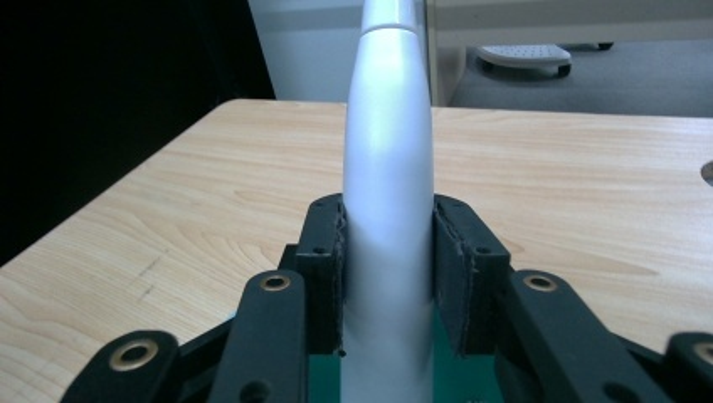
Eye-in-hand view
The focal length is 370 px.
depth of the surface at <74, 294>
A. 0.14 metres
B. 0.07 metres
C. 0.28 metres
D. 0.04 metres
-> C
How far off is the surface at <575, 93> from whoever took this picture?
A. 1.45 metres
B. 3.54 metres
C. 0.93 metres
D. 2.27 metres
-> A
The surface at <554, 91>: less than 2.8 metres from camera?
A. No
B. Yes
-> B
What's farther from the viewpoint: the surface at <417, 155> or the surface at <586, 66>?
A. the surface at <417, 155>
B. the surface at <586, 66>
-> B
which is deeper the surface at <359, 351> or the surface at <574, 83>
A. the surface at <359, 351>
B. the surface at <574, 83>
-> B
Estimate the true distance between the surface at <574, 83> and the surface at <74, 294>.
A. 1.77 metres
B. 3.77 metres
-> A
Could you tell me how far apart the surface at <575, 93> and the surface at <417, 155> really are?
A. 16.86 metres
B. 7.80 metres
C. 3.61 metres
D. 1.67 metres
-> D
